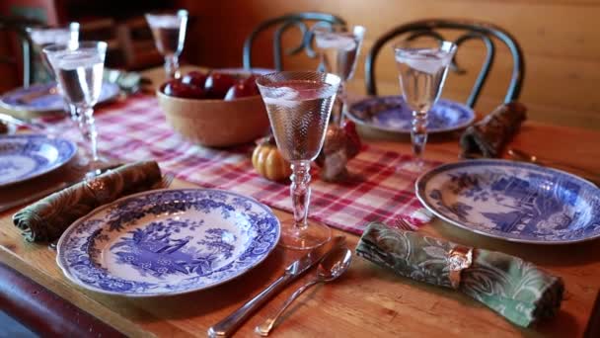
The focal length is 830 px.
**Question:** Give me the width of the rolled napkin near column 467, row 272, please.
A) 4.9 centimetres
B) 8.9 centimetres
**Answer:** A

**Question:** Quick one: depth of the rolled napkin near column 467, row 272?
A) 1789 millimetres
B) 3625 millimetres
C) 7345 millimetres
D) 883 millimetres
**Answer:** D

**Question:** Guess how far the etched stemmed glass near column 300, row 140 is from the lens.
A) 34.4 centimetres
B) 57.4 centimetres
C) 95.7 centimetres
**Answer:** C

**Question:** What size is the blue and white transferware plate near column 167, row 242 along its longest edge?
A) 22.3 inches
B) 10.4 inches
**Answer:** B

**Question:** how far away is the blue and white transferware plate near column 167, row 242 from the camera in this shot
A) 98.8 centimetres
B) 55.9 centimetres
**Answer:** A

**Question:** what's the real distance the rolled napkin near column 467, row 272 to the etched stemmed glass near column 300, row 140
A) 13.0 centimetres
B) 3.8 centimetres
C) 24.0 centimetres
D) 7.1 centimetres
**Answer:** C

